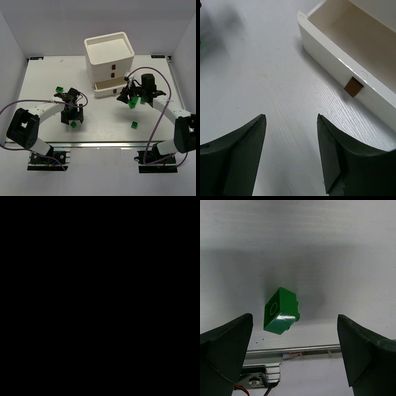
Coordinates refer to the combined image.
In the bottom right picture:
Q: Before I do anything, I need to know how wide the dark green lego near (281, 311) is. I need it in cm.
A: I'd say 4.4 centimetres.
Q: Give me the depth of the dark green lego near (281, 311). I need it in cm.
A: I'd say 13.4 centimetres.
